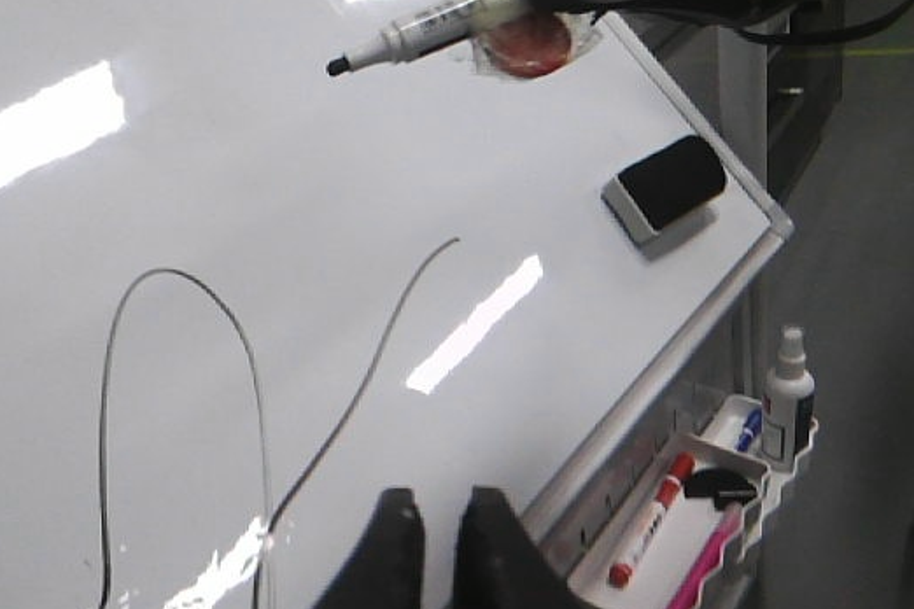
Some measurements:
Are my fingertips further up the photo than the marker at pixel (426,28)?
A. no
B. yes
A
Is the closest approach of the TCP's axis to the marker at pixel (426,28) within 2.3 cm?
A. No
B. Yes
A
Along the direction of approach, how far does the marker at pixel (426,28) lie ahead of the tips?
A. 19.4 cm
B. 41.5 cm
A
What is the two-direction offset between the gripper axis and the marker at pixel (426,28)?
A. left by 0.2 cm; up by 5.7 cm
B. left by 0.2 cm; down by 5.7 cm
A
